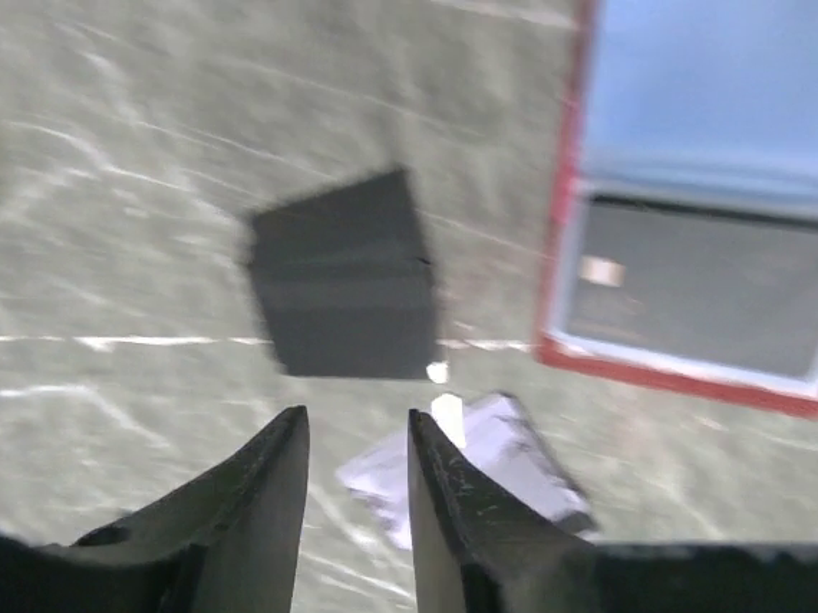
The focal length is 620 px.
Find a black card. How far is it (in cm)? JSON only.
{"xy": [343, 273], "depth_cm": 27.6}
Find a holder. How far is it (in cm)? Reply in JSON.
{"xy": [695, 376], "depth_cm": 23.4}
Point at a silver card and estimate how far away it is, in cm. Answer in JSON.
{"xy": [501, 460], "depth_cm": 27.8}
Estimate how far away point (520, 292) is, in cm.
25.0
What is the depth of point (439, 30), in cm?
22.6
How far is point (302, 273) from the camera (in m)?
0.28
